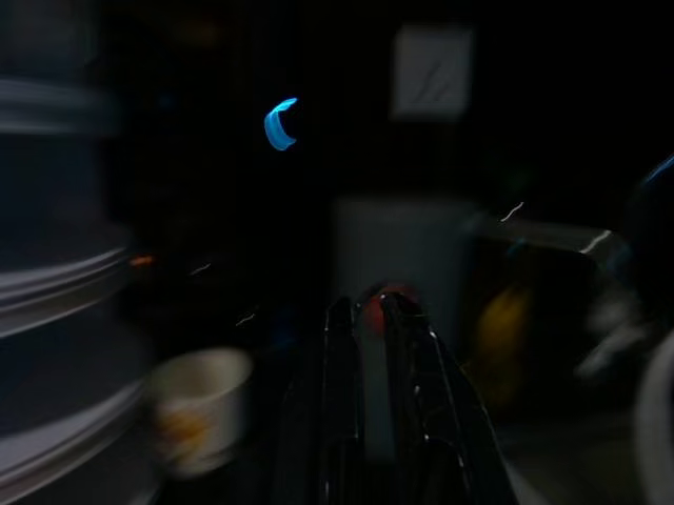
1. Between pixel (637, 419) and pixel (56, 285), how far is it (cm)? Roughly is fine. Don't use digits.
Forty-four centimetres
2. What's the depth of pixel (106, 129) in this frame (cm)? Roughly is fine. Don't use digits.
Thirty-one centimetres
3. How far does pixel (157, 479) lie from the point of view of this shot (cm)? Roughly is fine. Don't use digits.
Thirty-five centimetres
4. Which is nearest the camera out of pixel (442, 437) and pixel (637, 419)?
Pixel (442, 437)
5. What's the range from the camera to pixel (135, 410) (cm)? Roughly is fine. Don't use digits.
Thirty-one centimetres
